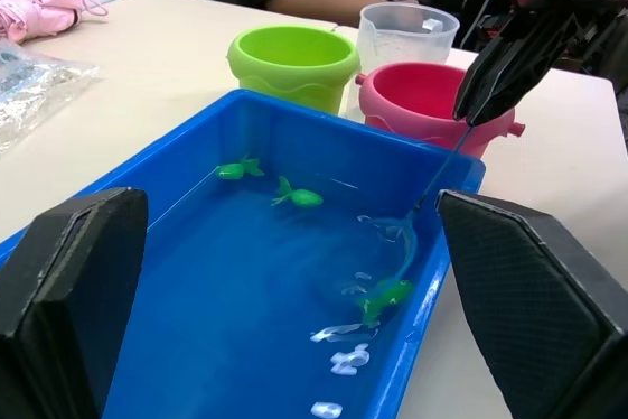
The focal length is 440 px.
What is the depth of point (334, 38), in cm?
41.9
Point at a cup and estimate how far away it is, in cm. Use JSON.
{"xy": [298, 55], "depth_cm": 43.4}
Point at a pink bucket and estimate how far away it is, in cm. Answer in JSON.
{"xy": [408, 98], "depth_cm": 38.6}
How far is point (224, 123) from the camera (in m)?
0.333
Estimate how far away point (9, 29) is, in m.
0.556
